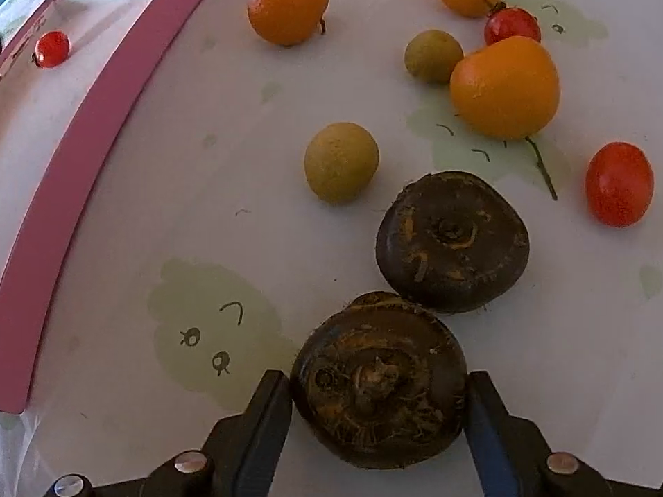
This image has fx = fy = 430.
Question: Swinging the camera to the left, is the small red fruit at <621, 175> lost from view earlier or later than the middle of the current shot?
(1) later
(2) earlier
Answer: 2

Question: If this photo were mirrored by mistake, on which side of the small tan round fruit at <343, 157> would the small red fruit at <621, 175> appear, left or right?
(1) right
(2) left
Answer: 2

